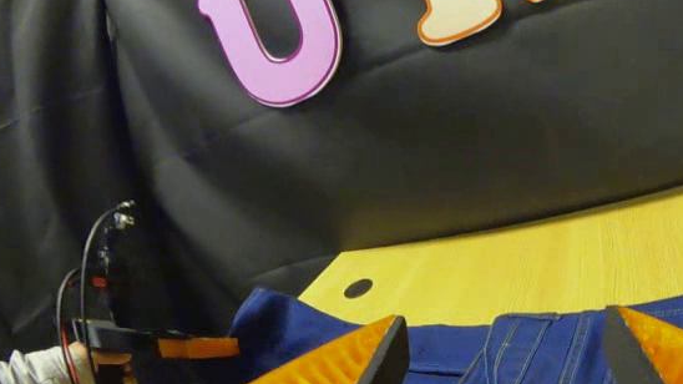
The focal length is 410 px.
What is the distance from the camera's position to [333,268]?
73.2cm

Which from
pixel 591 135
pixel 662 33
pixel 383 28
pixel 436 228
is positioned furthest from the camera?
pixel 436 228

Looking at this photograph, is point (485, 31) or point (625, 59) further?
point (485, 31)

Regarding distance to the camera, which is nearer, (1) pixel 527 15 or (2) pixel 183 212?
(1) pixel 527 15

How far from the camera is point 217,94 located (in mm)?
727

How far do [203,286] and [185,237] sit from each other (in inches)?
7.47

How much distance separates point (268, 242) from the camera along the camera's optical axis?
86.0cm

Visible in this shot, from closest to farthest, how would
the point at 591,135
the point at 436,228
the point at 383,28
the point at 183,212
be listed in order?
the point at 591,135
the point at 383,28
the point at 436,228
the point at 183,212

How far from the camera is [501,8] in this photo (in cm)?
41.1

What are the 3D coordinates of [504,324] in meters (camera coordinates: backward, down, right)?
(-0.332, 0.145, 0.139)

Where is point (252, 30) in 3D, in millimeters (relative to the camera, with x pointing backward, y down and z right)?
(-615, -289, -171)

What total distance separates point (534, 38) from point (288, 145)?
44.2cm

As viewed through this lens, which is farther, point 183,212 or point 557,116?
point 183,212

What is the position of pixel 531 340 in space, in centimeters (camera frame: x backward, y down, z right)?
(-29.6, 15.2, 14.9)

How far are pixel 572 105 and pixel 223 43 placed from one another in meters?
0.59

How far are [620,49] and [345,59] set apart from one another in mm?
377

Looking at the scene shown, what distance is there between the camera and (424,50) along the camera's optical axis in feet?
1.60

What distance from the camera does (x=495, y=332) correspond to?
0.33 m

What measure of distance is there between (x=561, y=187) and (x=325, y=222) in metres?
0.42

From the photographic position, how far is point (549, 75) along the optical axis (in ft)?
1.38

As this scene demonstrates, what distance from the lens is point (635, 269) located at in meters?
0.34

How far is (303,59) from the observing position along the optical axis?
0.59m

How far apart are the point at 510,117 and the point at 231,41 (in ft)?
1.63
